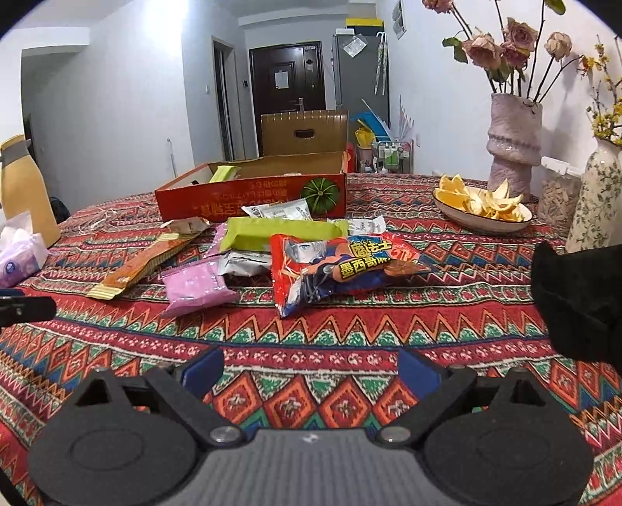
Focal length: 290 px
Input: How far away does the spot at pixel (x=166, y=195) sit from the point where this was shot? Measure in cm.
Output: 43.0 cm.
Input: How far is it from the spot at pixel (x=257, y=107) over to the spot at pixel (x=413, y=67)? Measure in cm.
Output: 335.2 cm.
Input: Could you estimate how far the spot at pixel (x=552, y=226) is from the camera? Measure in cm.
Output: 37.9 cm.
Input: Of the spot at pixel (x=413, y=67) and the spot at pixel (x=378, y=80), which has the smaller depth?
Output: The spot at pixel (x=413, y=67).
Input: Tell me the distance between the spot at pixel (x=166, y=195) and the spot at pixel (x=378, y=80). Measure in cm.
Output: 285.6 cm.
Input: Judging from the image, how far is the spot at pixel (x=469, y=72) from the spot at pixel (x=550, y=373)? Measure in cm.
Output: 114.6 cm.
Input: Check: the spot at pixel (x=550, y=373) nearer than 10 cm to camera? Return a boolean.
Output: False
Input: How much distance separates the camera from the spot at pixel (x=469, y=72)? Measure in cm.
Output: 77.1 cm.
